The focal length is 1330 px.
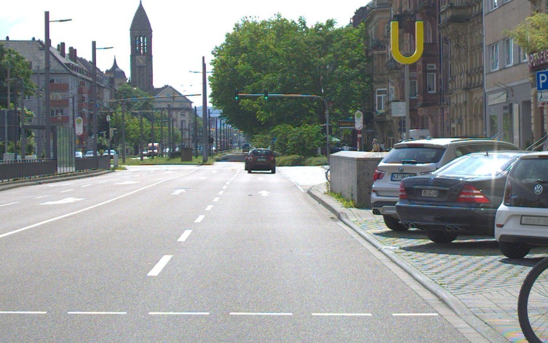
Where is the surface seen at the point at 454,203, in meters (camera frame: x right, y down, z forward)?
(2.62, 0.46, 19.34)

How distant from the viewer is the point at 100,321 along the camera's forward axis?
11353 mm

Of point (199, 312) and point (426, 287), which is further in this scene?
point (426, 287)

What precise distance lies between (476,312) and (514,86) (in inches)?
2416

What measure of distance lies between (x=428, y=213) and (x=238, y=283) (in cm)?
571

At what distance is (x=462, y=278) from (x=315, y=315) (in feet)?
11.8

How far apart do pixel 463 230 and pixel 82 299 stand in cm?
781

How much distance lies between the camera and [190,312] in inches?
479

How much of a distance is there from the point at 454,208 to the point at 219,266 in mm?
4221

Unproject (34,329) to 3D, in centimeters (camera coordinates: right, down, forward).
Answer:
(-193, 127, 1080)

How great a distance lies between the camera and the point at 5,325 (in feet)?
36.3

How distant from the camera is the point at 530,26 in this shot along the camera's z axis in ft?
196

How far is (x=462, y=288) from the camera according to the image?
13987 mm

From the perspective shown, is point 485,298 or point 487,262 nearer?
point 485,298

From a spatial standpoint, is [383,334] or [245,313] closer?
[383,334]

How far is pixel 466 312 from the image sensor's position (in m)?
12.1

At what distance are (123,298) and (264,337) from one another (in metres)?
3.11

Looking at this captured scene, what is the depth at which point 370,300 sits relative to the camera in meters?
13.2

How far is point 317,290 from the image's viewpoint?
1421cm

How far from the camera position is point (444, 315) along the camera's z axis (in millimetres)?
11962

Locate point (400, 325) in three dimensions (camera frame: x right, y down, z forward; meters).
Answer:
(1.07, 1.29, 11.28)

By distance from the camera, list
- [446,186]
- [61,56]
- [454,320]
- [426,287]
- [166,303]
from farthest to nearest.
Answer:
1. [61,56]
2. [446,186]
3. [426,287]
4. [166,303]
5. [454,320]

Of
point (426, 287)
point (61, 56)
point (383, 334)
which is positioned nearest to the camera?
point (383, 334)
